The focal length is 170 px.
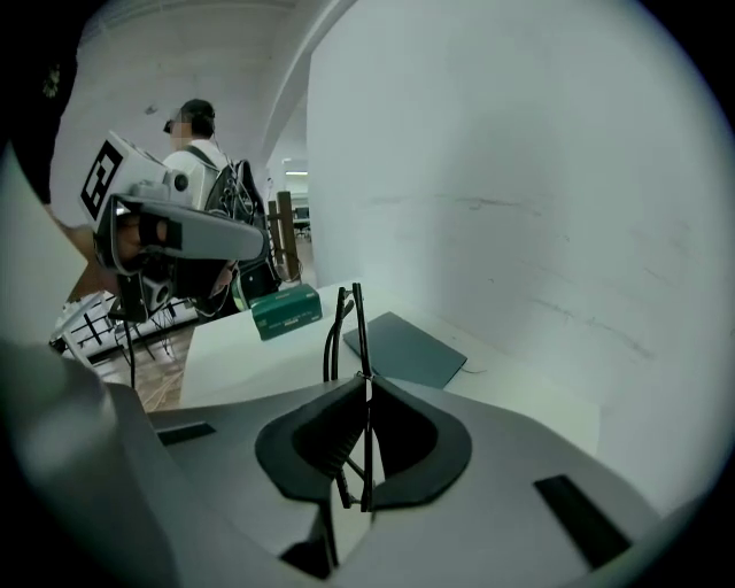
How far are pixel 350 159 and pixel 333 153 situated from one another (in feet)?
0.53

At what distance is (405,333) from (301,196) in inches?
191.47

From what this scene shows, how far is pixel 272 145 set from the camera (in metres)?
2.09

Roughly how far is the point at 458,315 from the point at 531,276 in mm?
184

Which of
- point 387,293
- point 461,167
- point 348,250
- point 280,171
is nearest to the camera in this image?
point 461,167

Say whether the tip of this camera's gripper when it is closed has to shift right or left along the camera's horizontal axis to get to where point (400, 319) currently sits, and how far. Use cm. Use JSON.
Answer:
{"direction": "right", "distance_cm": 8.3}

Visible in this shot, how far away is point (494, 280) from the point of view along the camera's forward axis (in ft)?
0.99

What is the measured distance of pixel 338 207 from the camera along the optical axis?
717 millimetres

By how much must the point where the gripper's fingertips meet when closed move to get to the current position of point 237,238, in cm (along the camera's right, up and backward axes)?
(-8.8, 9.2, 0.3)

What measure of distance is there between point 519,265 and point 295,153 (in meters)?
4.46

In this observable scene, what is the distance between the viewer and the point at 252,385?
25.8 cm

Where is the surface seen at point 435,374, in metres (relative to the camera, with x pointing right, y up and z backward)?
(0.115, -0.142, -0.274)

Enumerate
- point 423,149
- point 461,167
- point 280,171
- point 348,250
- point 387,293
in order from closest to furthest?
point 461,167, point 423,149, point 387,293, point 348,250, point 280,171

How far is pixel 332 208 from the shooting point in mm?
761

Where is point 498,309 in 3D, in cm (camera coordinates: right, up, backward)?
(26.5, -3.4, -30.7)

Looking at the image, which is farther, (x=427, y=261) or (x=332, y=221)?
(x=332, y=221)

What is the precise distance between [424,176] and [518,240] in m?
0.26

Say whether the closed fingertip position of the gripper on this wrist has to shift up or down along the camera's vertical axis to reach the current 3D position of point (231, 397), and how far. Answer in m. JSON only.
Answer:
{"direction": "down", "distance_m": 0.131}

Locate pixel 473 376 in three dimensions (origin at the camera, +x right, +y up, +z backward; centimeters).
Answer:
(19.3, -15.5, -27.6)

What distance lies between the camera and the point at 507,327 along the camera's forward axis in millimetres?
298

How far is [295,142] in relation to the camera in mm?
2768

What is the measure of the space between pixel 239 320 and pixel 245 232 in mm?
432

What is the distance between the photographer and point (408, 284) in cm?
50.4

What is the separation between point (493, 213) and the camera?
270 millimetres

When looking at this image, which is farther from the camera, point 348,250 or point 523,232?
point 348,250

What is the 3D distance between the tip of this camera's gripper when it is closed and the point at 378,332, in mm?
277

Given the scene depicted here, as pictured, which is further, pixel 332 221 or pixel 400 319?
pixel 332 221
